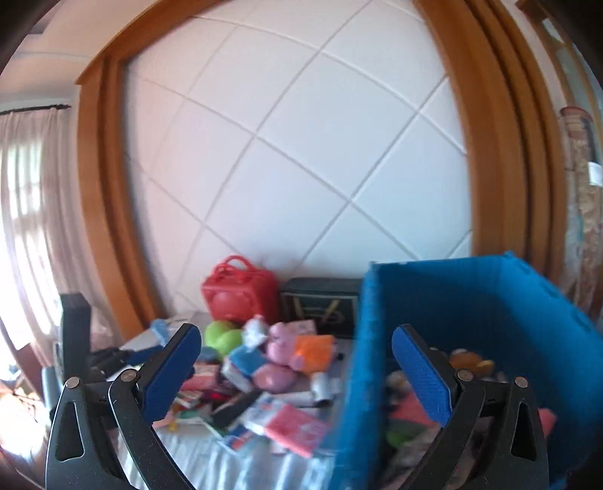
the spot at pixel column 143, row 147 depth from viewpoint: 857 mm
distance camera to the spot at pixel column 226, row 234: 894 mm
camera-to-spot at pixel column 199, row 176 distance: 845 mm
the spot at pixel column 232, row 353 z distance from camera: 578 mm
